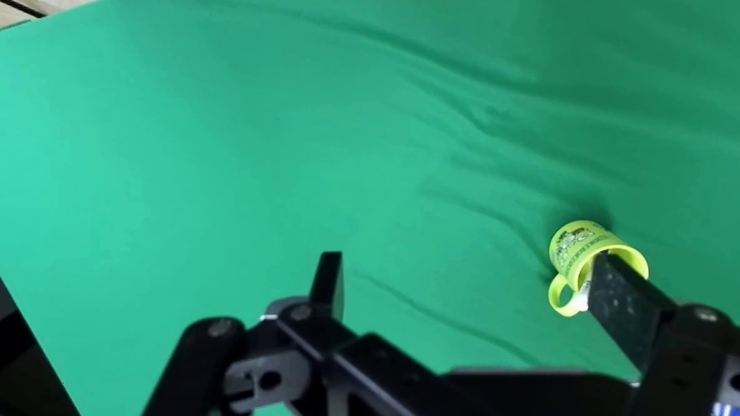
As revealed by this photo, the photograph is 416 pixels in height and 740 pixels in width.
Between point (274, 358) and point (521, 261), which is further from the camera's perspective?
point (521, 261)

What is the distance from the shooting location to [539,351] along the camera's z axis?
0.676m

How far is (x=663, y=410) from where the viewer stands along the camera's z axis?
7.3cm

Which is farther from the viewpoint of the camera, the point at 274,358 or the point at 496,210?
the point at 496,210

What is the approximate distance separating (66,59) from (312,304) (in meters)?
0.614

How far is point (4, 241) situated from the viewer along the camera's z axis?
650 millimetres

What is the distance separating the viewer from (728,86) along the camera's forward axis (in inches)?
22.11

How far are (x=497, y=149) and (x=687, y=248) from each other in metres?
0.306

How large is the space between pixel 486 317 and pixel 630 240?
0.735ft

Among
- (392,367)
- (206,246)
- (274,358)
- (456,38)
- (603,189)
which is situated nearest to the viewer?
(392,367)

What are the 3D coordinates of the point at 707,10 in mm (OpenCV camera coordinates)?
(400, -234, 538)

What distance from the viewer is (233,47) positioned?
56.7 centimetres

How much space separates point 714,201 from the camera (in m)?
0.603

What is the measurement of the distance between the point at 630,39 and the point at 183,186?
0.593 m

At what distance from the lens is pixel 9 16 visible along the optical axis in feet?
4.358

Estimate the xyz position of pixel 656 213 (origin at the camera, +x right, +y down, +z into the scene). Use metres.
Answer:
(0.387, 0.007, 0.610)

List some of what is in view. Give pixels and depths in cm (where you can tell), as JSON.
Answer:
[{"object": "marker", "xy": [585, 291]}, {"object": "mug", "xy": [578, 244], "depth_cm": 56.4}]

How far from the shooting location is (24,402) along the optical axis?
1.390 meters
